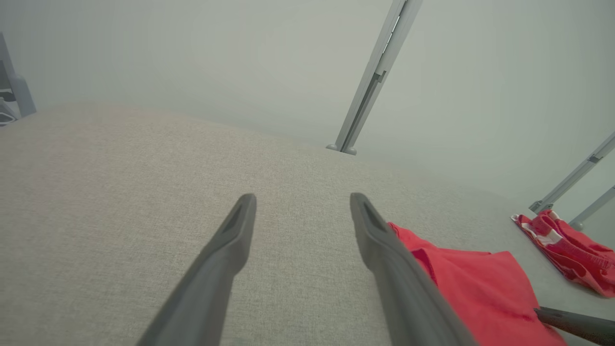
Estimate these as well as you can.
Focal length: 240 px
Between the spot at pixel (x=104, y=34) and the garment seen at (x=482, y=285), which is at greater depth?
the spot at pixel (x=104, y=34)
